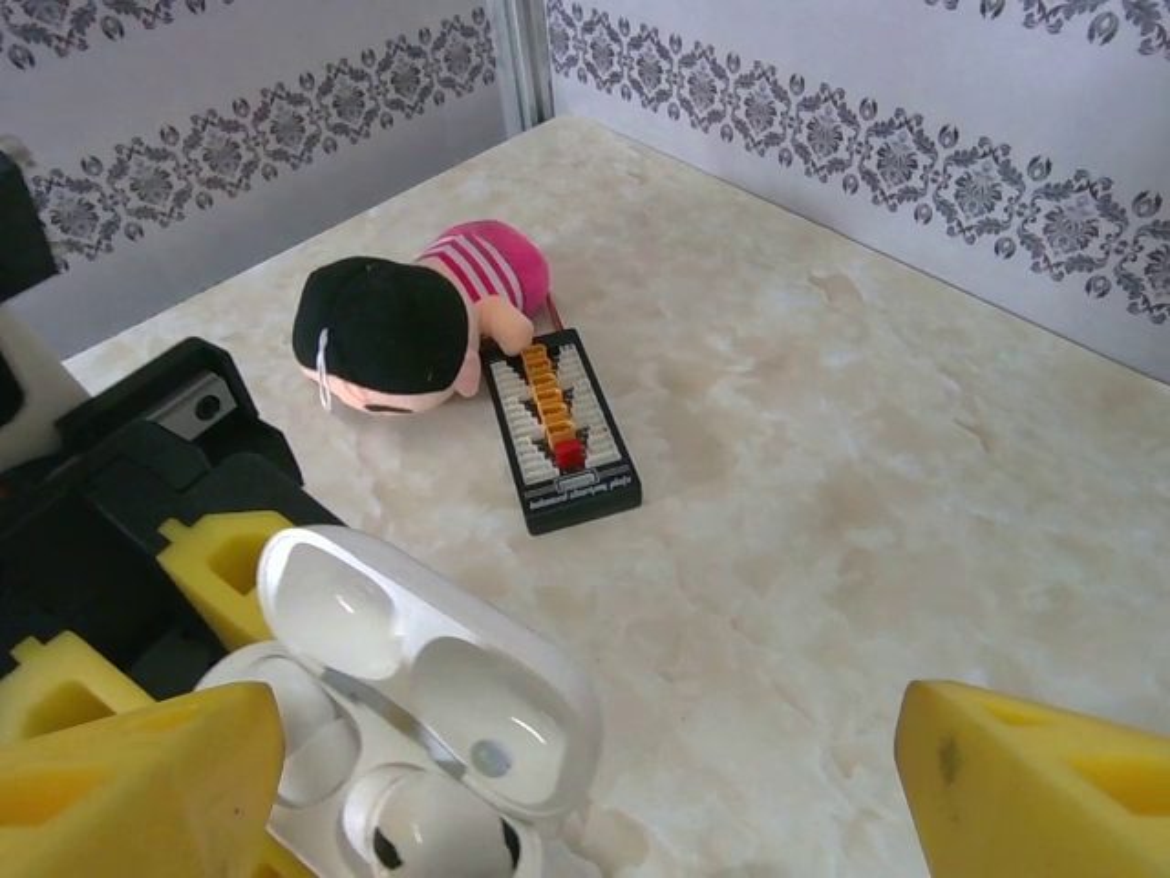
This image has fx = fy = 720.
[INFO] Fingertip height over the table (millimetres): 246
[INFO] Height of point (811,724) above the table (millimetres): 0
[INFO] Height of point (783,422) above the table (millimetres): 0
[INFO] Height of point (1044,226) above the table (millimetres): 65
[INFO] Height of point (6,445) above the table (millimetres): 249
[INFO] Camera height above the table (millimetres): 340
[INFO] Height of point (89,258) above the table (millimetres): 37
